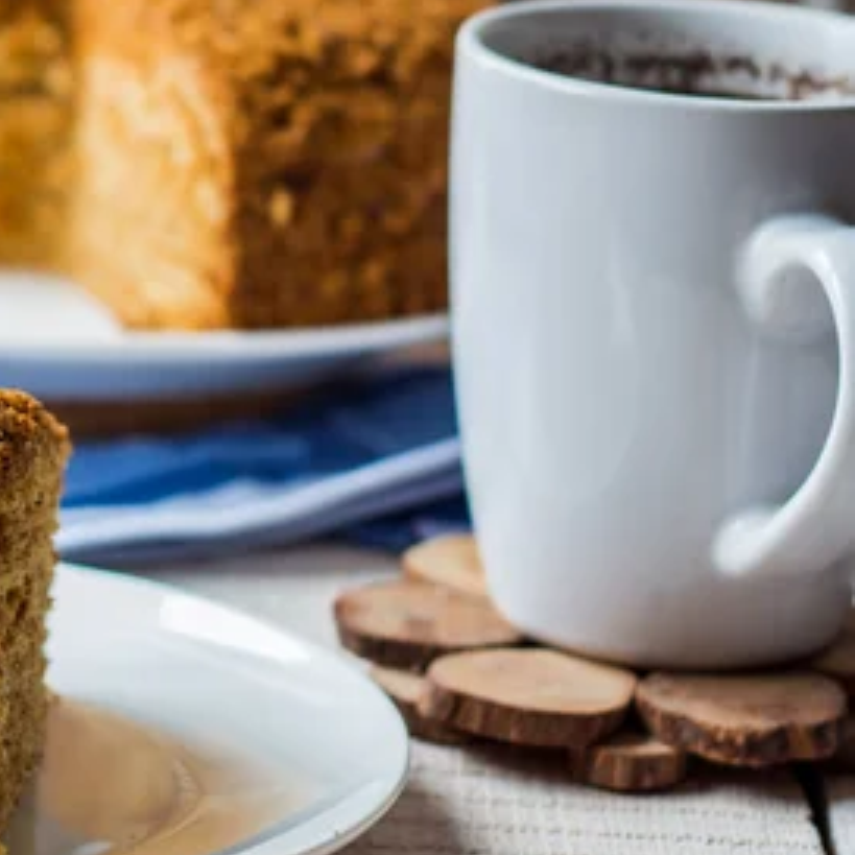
### Looking at this picture, how long is the wood slice coaster at (530, 696)?
3.6 cm

### In three-dimensional space, how far apart are the wood slice coaster at (530, 696) and the golden cake crust at (20, 101)?
34.8 cm

### depth from camera for the wood slice coaster at (530, 696)
70.8 cm

